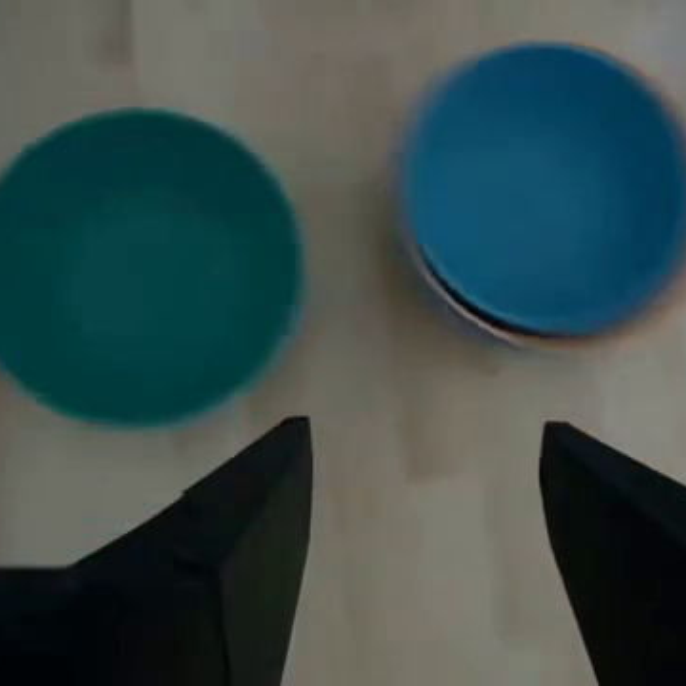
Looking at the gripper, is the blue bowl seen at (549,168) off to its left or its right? right
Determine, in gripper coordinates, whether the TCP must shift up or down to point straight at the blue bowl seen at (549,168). up
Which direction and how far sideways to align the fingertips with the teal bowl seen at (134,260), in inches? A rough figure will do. 5 inches to the left
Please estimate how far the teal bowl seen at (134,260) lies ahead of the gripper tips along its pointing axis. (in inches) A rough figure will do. 9 inches
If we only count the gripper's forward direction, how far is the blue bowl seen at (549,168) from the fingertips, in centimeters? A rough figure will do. 25 centimeters
